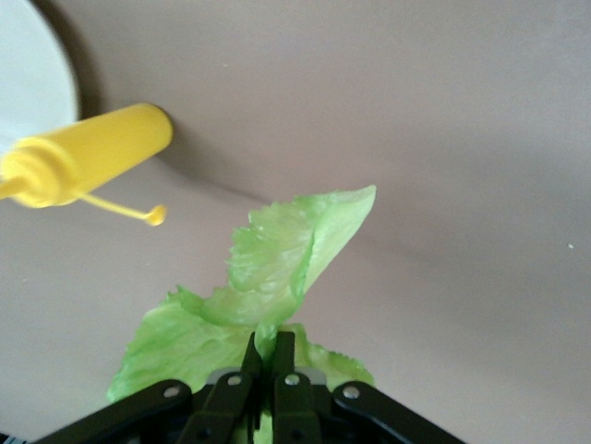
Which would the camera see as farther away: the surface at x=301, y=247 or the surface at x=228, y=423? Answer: My answer is the surface at x=301, y=247.
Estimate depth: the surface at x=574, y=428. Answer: I'd say 0.450m.
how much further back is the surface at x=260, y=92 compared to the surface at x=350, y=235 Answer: The surface at x=260, y=92 is farther by 0.160m.
